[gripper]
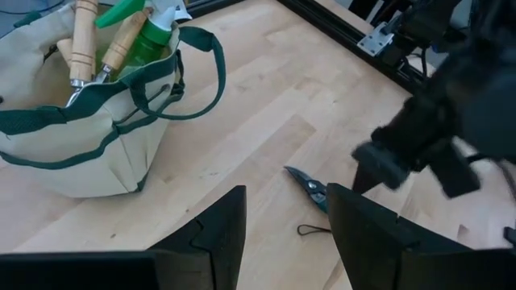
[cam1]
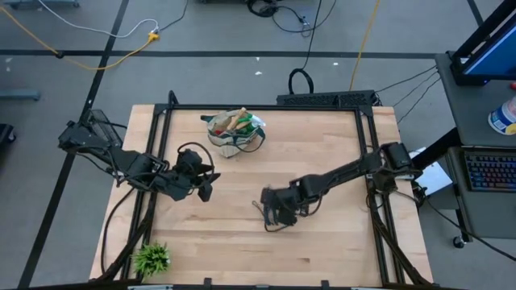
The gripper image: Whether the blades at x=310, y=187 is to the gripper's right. yes
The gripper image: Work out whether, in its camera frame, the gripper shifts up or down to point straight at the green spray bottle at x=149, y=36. up
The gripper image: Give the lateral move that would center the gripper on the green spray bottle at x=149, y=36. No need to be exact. 131 millimeters left
